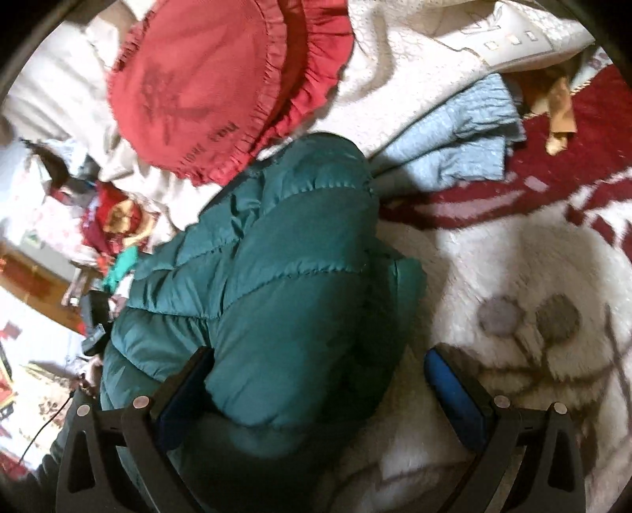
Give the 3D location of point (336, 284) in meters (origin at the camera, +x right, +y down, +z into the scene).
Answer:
(0.006, 0.002, 0.084)

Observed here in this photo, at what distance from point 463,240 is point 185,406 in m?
0.160

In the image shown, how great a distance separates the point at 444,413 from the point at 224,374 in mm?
94

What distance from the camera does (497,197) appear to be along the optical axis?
12.0cm

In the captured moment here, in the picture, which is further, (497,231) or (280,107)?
(280,107)

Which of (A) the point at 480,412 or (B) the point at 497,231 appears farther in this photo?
(B) the point at 497,231

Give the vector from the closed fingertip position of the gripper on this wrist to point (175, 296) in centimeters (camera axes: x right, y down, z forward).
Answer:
(-10.0, -2.4, 1.9)

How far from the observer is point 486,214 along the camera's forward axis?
12.0 centimetres

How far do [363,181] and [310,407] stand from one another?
9.9 cm

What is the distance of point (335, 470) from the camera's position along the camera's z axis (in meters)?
0.097

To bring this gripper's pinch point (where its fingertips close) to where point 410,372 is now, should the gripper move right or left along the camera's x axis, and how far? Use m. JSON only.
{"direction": "right", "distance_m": 0.043}

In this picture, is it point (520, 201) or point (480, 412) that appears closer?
point (480, 412)

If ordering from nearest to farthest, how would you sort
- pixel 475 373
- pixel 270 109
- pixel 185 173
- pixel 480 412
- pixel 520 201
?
pixel 480 412, pixel 475 373, pixel 520 201, pixel 270 109, pixel 185 173

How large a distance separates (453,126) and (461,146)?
2.2cm

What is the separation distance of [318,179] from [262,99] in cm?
20.0

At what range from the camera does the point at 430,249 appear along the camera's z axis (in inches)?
5.27

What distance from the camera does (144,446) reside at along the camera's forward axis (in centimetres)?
4.3

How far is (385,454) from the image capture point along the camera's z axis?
8.9 centimetres

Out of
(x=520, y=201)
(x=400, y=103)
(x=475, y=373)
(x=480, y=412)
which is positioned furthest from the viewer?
(x=400, y=103)

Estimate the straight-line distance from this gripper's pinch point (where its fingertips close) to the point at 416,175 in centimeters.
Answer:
13.6

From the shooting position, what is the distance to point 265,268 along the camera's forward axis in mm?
97

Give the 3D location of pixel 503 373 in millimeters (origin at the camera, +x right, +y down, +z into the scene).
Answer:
(81, 41, 78)

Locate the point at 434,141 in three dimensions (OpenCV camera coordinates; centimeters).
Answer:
(7.9, -9.4, 13.3)

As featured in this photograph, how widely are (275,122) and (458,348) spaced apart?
300 mm

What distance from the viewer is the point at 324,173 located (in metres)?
0.110

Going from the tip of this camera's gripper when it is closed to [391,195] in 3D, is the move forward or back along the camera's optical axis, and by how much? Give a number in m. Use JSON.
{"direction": "forward", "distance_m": 0.046}

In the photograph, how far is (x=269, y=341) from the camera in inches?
3.08
